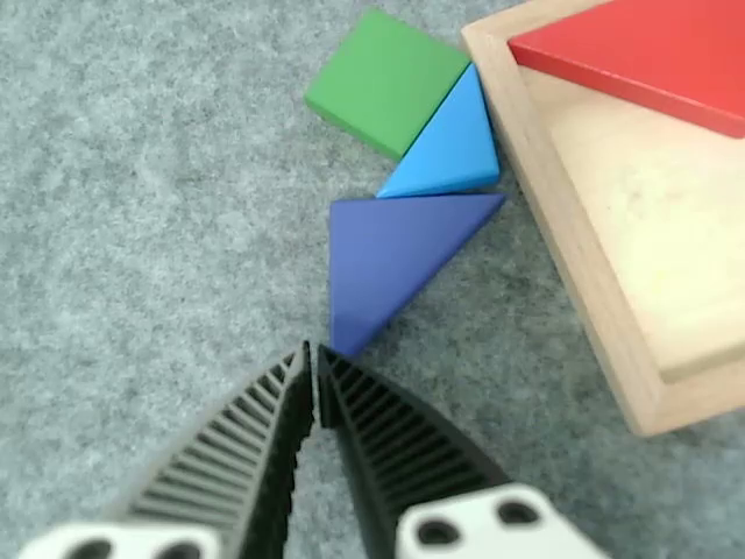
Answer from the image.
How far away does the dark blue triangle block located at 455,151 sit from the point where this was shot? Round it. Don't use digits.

fourteen centimetres

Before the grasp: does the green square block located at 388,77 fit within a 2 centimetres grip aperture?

no

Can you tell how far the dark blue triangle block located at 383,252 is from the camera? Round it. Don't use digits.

fourteen centimetres

